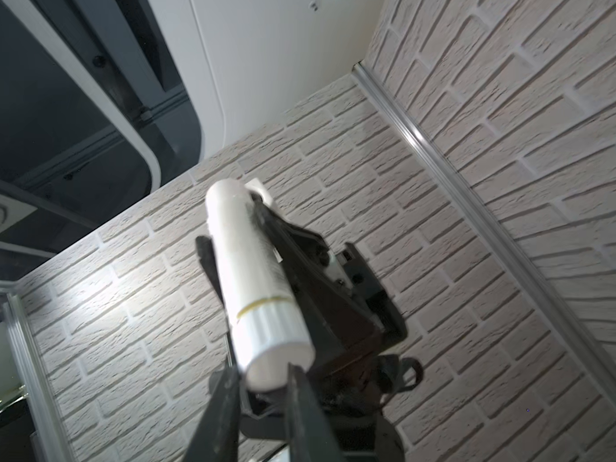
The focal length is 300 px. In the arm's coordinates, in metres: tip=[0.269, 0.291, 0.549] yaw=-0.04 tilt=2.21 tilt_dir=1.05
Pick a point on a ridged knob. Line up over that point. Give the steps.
Ridged knob: pixel (271, 326)
Where the gripper would land: (267, 385)
Offset right in the picture ≈ 0.009 m
Offset up in the picture ≈ -0.011 m (measured parallel to the ground, though from here the point appears above the landing spot)
Picture right, in the arm's axes = (cos(yaw), sin(yaw)) = (cos(-0.04), sin(-0.04)) = (0.999, -0.040)
Picture up, in the arm's axes = (-sin(yaw), cos(yaw)) = (0.040, 0.999)
Move = offset right × picture right + offset up × picture up = 0.009 × (0.999, -0.040) + (-0.011) × (0.040, 0.999) = (0.009, -0.011) m
New position = tip + move = (0.269, 0.291) + (0.009, -0.011) = (0.278, 0.280) m
Length of the move = √(0.009² + (-0.011)²) = 0.014 m
Lined up already (within 0.02 m)? 0.014 < 0.02, so yes
